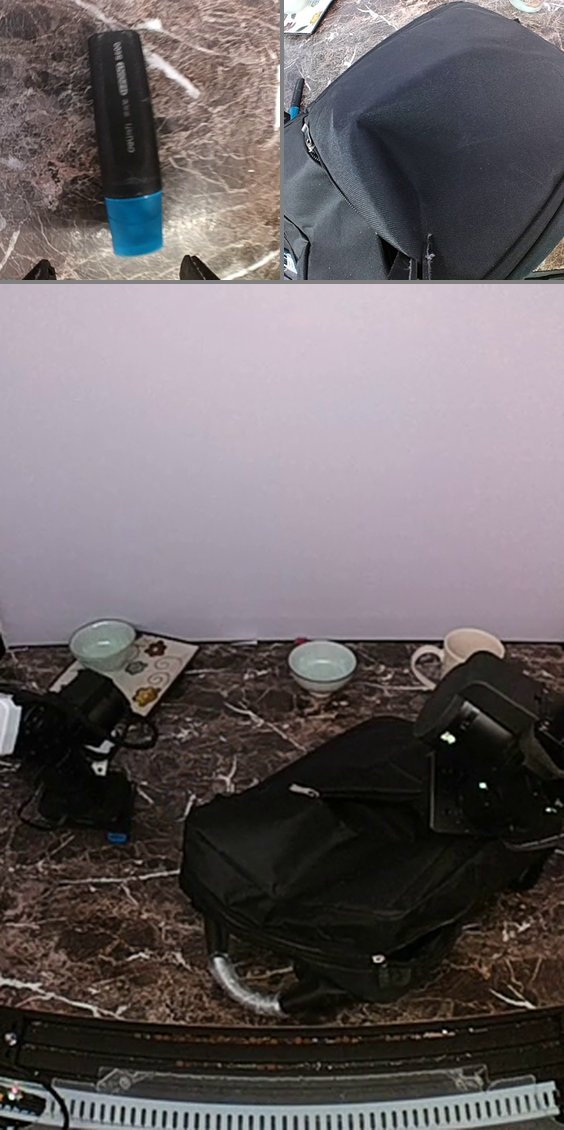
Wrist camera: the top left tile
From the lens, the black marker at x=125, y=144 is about 10 cm away.
